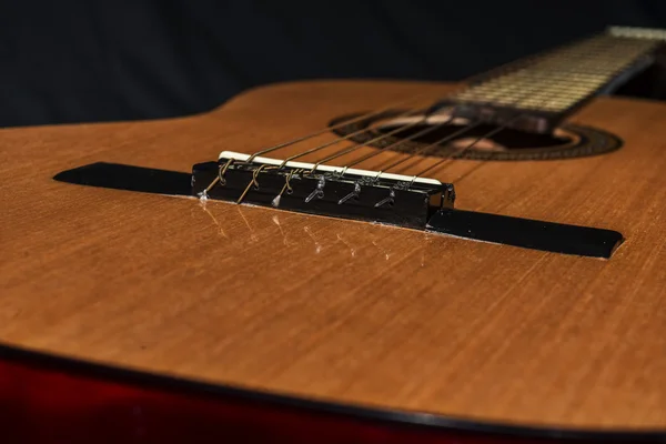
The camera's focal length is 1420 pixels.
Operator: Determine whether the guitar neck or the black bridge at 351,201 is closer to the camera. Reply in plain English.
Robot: The black bridge is closest.
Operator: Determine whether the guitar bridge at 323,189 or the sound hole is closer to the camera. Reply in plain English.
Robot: The guitar bridge is closest.
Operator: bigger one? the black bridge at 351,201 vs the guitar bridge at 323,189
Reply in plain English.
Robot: The black bridge is larger.
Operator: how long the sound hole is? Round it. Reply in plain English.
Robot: Roughly 5 inches.
